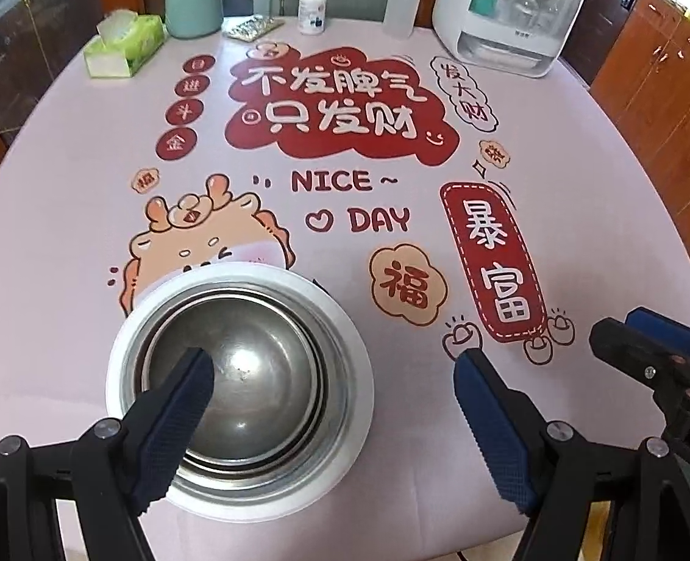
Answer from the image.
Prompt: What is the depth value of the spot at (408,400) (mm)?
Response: Somewhere near 321mm.

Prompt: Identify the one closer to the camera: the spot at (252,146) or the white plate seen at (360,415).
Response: The white plate seen at (360,415) sits closer.

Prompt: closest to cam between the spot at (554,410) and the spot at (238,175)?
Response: Closer: the spot at (554,410)

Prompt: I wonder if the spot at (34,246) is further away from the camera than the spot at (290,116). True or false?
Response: false

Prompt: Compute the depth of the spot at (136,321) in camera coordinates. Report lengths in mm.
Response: Roughly 296mm from the viewpoint.

